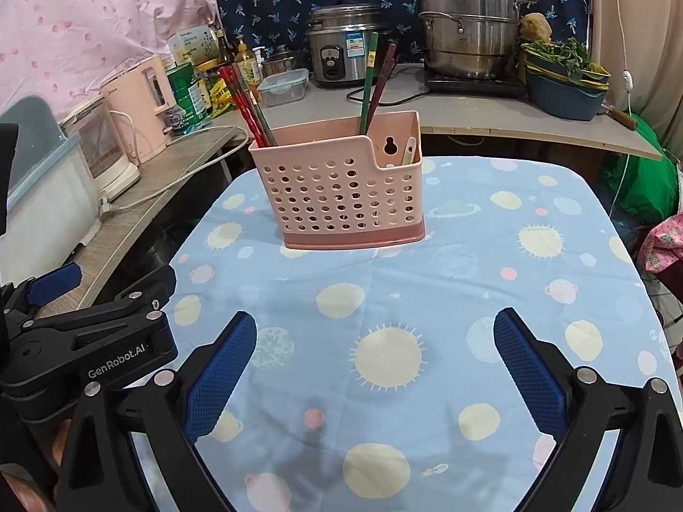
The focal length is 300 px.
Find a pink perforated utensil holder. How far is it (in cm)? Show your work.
Pixel: (335, 193)
Opposite edges: (267, 193), (421, 174)
Apparent span = sqrt((421 - 267)**2 + (193 - 174)**2) = 155 px
True span ~ 17.7 cm
Distance = focal length * true span / apparent span = 300 * 17.7 / 155 = 34.3 cm
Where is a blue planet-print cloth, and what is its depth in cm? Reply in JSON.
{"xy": [375, 408], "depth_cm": 22.2}
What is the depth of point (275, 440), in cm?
20.2
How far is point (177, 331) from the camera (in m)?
0.29
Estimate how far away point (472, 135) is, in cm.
57.7
